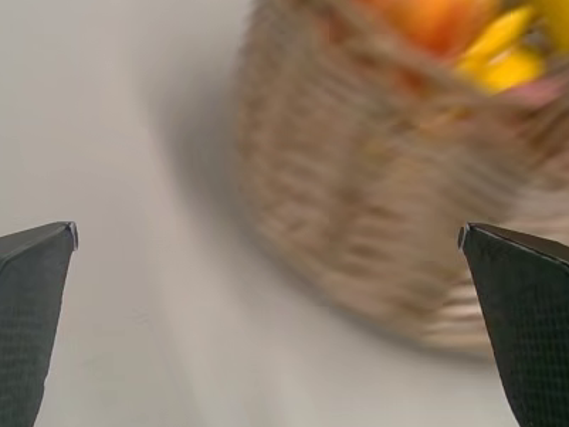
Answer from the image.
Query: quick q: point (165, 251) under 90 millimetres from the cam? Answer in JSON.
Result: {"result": false}
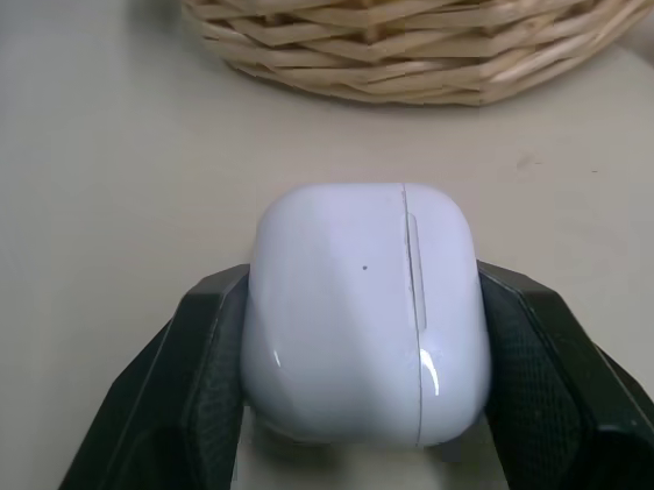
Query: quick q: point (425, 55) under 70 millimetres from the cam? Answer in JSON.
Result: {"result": false}
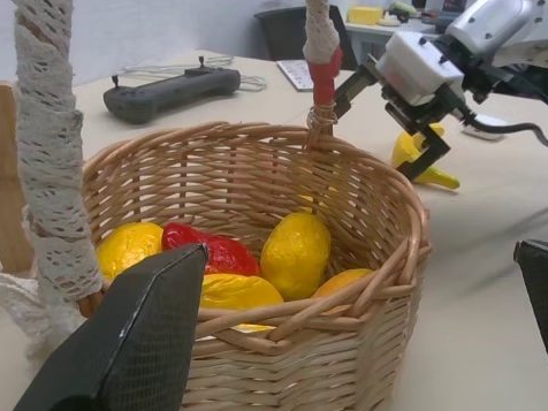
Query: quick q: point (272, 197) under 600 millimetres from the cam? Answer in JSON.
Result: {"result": true}
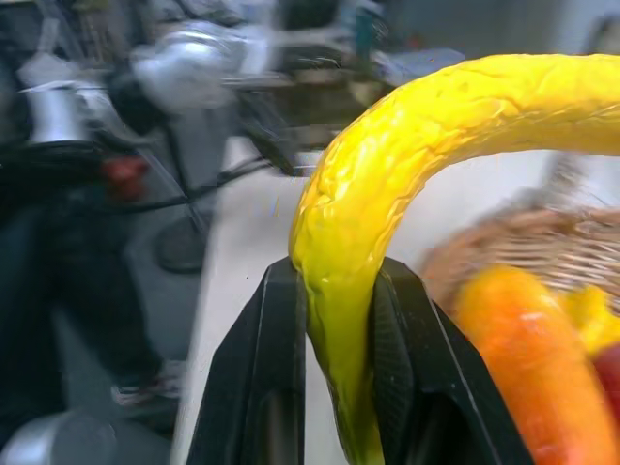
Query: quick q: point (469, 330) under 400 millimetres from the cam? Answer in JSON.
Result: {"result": true}
